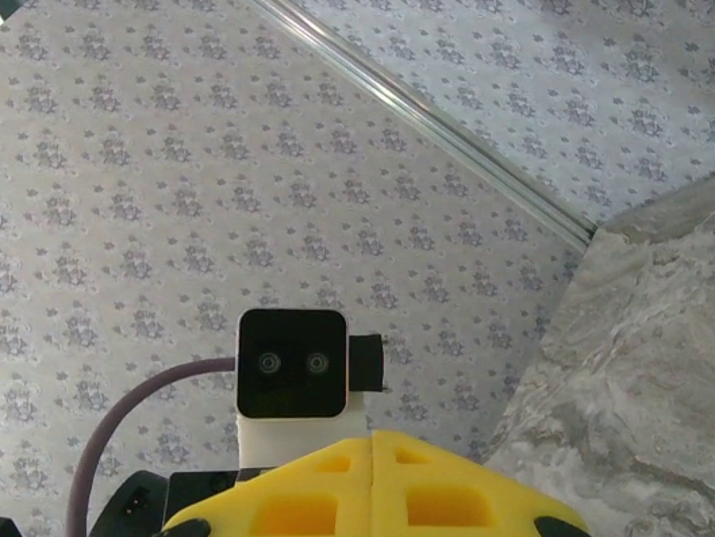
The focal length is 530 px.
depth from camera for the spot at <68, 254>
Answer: Maybe 73.9 cm.
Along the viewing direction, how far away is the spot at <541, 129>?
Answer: About 78.6 cm.
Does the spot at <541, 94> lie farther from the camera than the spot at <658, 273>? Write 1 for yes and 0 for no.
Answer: 1
